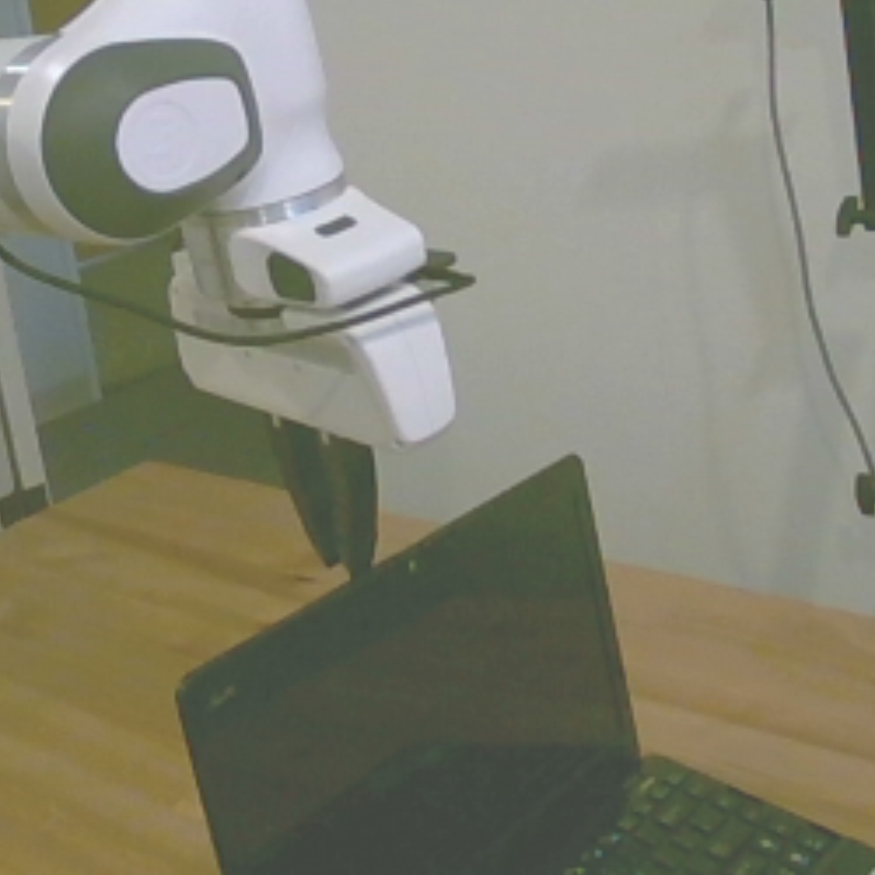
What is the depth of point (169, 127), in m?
0.591
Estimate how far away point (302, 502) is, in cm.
76.4
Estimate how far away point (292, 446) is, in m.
0.750
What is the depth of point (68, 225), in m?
0.596
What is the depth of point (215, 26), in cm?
62.4
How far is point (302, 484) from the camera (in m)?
0.757
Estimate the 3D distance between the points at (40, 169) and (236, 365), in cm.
20.5
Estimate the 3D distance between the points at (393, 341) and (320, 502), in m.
0.158
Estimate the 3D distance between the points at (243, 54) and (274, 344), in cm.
16.0
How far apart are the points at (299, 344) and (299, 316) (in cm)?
3.7
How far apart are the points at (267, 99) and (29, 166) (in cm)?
12.0
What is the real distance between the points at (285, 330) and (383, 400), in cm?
8.1
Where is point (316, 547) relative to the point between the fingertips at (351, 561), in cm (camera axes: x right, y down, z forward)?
-2.0, -0.8, 0.1
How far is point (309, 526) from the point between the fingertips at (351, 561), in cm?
3.1
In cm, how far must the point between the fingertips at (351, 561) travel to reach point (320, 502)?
3.8
